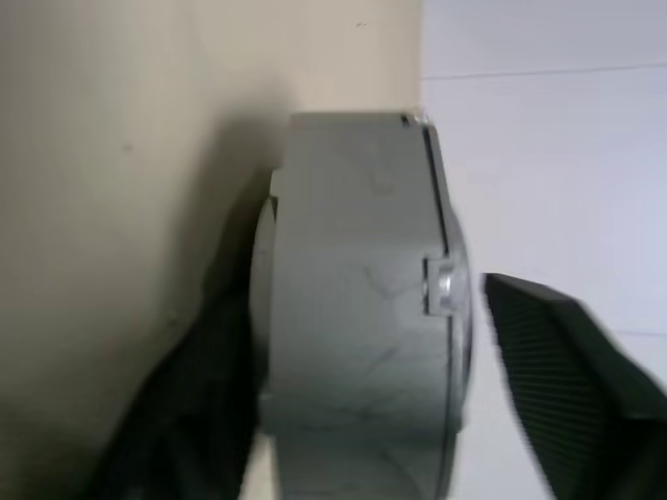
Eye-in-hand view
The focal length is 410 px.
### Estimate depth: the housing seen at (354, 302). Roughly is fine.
Roughly 68mm.

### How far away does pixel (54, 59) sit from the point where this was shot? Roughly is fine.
It's 62mm away.

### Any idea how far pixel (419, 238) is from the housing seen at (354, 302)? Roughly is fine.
My estimate is 16mm.

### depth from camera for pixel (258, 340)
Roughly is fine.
The depth is 73mm.

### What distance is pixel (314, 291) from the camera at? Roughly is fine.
It's roughly 68mm from the lens.

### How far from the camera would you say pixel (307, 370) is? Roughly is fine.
Approximately 67mm.

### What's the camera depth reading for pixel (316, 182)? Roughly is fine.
The depth is 79mm.

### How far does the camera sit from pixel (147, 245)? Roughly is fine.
The depth is 75mm.

